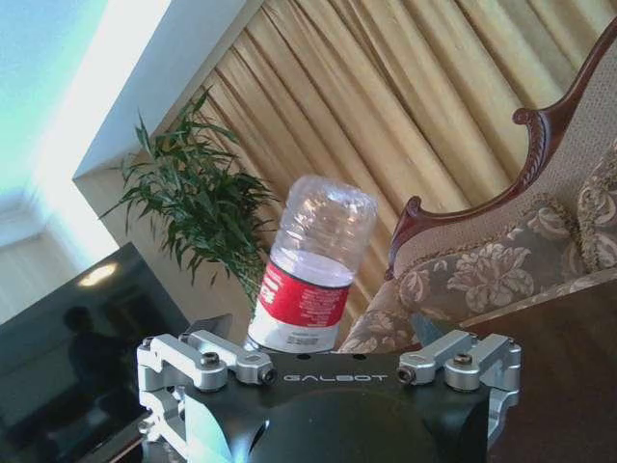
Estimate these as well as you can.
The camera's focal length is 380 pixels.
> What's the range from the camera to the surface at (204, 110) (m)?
2.791 m from the camera.
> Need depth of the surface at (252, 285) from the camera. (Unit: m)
About 2.198 m.
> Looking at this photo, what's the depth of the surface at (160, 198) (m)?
2.126 m or so.
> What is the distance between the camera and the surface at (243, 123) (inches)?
Close to 105.9 in.
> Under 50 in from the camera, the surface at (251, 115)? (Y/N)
N.
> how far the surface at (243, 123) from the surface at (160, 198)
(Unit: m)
My estimate is 0.894 m.
